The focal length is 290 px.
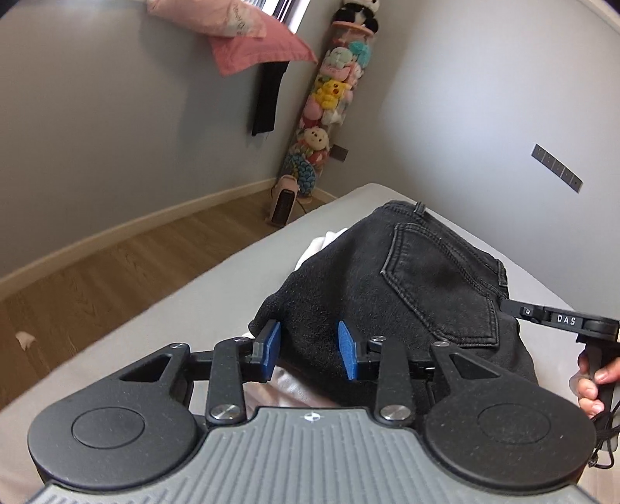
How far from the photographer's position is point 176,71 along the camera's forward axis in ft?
2.611

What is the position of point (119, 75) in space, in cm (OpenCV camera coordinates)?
(-60.3, -56.7, 61.4)

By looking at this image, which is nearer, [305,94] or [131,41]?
[131,41]

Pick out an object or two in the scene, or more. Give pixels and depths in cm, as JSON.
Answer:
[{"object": "folded black jeans", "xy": [407, 271], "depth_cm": 21.1}]

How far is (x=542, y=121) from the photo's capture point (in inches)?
47.21

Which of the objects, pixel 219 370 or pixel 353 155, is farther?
pixel 353 155

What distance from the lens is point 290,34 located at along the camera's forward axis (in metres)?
0.929

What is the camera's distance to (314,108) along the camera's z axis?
1.596 m

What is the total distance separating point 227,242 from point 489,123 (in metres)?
1.637

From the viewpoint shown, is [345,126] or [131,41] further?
[345,126]

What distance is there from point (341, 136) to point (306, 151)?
29.3 centimetres

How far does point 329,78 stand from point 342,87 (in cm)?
10.0

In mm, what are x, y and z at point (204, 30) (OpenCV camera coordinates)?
(-356, -741, 680)

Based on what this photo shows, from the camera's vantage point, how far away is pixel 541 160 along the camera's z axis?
1291 mm

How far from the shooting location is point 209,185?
1.340 meters

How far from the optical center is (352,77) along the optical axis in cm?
148.1

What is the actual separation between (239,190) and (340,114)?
2.544ft

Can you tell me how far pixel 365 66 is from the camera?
1.503 meters
